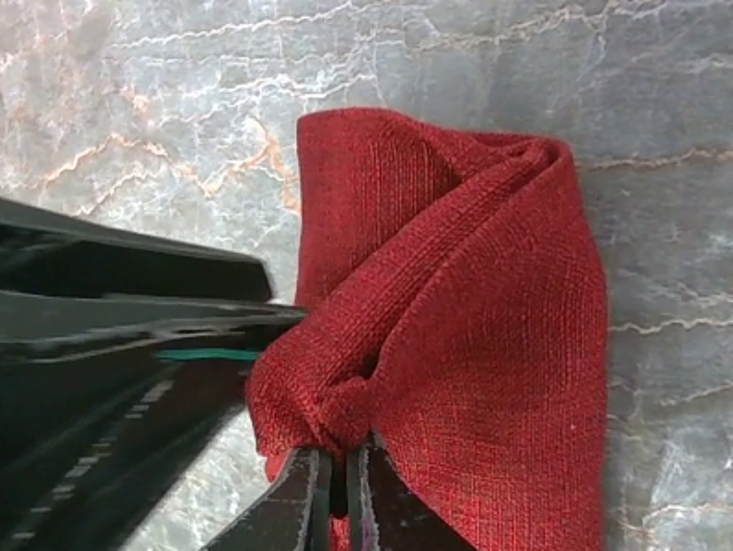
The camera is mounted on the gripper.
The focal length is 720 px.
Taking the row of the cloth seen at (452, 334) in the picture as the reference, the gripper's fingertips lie below it.
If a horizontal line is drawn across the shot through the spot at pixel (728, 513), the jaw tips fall above it.
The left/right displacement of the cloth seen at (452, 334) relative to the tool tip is 21 mm to the right.
